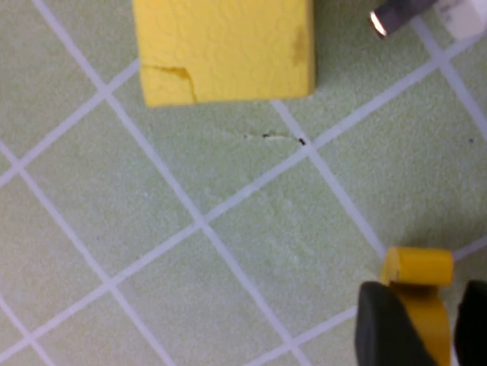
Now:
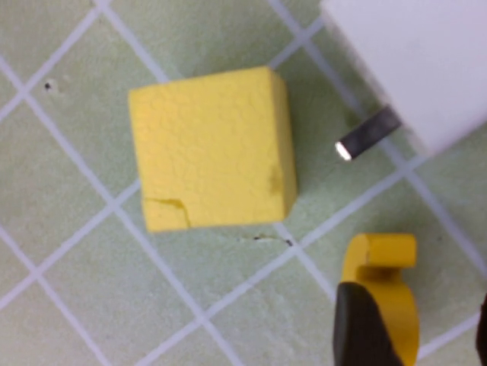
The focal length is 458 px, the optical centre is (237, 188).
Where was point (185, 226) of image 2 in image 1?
[190, 101]
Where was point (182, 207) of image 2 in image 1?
[187, 77]
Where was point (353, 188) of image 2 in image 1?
[380, 80]
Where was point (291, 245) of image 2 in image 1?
[303, 144]
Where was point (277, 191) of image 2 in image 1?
[301, 60]
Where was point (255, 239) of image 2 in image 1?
[264, 136]
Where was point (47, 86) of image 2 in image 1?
out of view
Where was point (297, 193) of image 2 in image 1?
[316, 83]
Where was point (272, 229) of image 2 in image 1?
[283, 126]
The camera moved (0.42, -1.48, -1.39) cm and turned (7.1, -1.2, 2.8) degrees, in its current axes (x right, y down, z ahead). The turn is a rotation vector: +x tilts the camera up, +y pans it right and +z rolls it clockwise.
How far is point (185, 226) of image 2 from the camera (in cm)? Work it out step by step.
Match in image 1: (190, 101)
Lens distortion: small
Corrected for the turn = (190, 101) rotated by (-7.1, 1.2, -2.8) degrees = (198, 161)
Shift in y = 161 − 226 = -65 px
Pixels from centre = 161 − 188 = -27 px
Depth = (focal length × move down − pixels from centre × move ahead) / shift = (458 × (-1.48) − (-27) × (-1.39)) / (-65) = (-677.84 − 37.53) / (-65) = -715.37 / (-65) = 11.0 cm
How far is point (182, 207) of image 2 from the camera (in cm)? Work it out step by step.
Match in image 1: (187, 77)
Lens distortion: small
Corrected for the turn = (187, 77) rotated by (-7.1, 1.2, -2.8) degrees = (194, 138)
Shift in y = 138 − 207 = -69 px
Pixels from centre = 138 − 188 = -50 px
Depth = (focal length × move down − pixels from centre × move ahead) / shift = (458 × (-1.48) − (-50) × (-1.39)) / (-69) = (-677.84 − 69.5) / (-69) = -747.34 / (-69) = 10.8 cm
